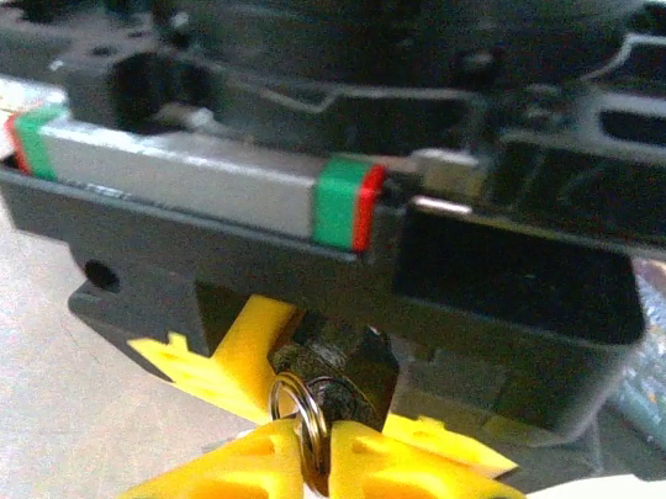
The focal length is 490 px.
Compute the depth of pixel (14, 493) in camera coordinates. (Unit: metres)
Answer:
about 0.118 metres
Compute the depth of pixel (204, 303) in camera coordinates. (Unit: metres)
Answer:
about 0.066 metres
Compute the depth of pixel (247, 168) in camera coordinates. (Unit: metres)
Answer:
about 0.044 metres
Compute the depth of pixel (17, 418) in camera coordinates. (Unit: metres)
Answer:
about 0.126 metres
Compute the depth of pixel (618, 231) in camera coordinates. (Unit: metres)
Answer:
about 0.038 metres
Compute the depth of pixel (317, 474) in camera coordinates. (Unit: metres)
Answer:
about 0.083 metres
